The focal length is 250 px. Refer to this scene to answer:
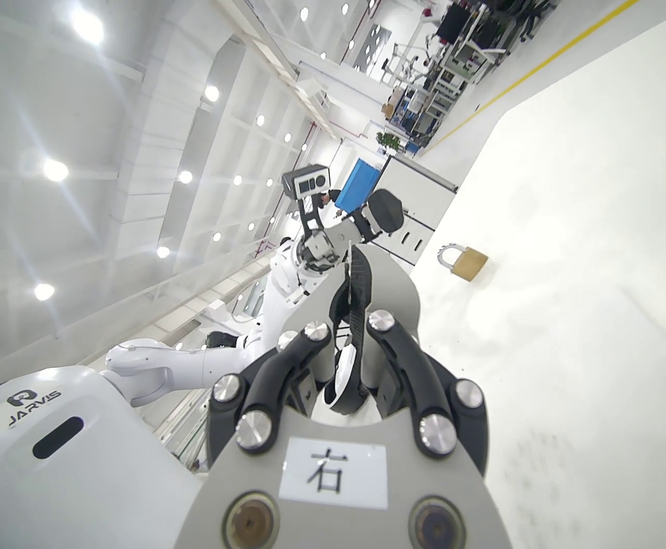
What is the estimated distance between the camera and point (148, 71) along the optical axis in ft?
7.481

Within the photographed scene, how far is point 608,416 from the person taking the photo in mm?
134

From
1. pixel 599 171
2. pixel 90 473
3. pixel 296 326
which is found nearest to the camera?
pixel 296 326

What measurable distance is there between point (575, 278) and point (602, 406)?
0.343ft

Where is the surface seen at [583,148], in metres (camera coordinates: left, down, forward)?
(-0.266, -0.129, 0.257)

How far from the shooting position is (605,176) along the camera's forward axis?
0.214m

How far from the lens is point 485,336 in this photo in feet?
0.912

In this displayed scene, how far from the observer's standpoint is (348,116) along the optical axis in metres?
5.763

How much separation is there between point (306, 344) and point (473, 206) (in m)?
0.483

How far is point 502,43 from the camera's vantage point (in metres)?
3.521

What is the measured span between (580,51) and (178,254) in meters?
5.282

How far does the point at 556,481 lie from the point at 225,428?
0.206 m

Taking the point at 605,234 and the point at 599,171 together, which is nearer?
the point at 605,234

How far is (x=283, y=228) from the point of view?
6.447m

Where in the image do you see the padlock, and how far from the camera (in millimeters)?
(469, 263), 351 millimeters

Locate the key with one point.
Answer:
[349, 262]

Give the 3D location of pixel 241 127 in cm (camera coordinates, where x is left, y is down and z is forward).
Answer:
(159.2, -223.1, 390.6)

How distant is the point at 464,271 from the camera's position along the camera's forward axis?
1.171 ft

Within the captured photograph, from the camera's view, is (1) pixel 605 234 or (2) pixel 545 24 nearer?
(1) pixel 605 234
